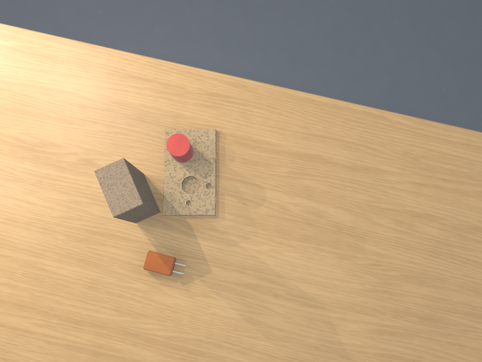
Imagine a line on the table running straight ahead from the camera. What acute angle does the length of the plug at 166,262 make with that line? Roughly 76°
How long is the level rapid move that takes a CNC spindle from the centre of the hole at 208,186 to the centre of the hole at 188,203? Roughly 4 cm
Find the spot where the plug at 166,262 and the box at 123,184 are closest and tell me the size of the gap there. Roughly 5 cm
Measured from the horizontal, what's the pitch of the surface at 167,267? Roughly 1°
